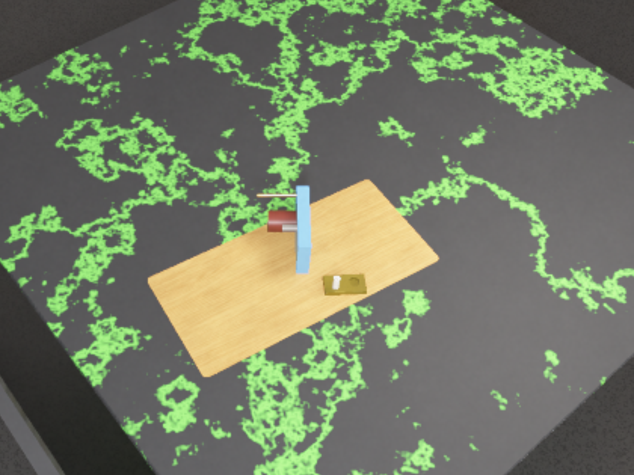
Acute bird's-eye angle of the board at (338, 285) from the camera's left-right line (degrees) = 6
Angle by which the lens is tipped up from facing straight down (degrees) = 38
